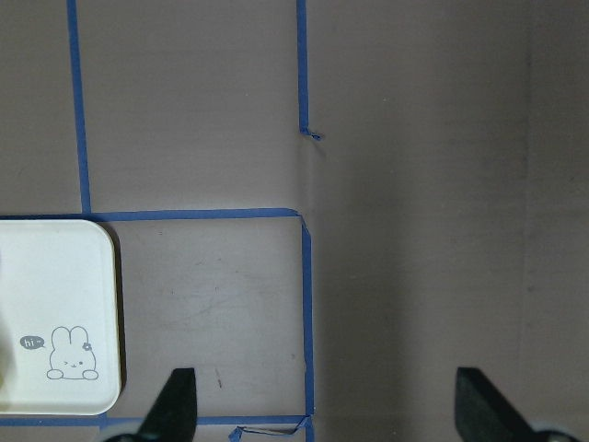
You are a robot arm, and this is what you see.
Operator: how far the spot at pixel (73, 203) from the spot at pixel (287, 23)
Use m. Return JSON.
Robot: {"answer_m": 0.301}
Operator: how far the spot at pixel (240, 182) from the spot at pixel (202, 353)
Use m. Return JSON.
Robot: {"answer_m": 0.198}
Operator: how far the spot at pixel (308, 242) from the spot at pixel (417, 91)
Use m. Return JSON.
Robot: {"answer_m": 0.197}
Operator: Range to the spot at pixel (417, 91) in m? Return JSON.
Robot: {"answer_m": 0.449}
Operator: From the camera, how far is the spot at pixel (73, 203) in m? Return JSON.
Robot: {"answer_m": 0.468}
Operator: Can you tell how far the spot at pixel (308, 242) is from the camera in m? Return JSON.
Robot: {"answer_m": 0.469}
